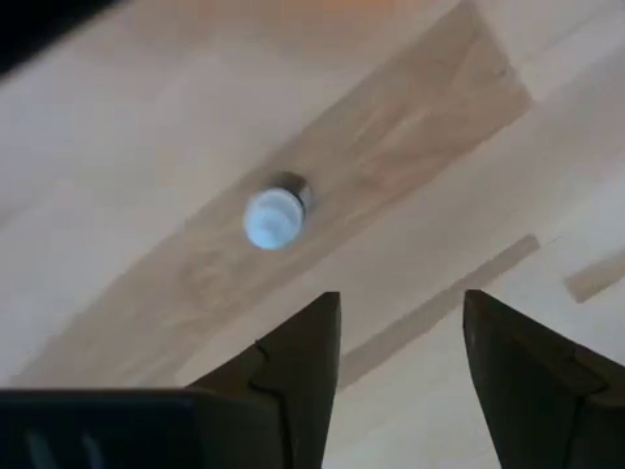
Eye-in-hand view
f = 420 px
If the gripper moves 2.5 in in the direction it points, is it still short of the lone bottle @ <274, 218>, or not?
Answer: no
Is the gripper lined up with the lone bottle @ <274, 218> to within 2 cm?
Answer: no
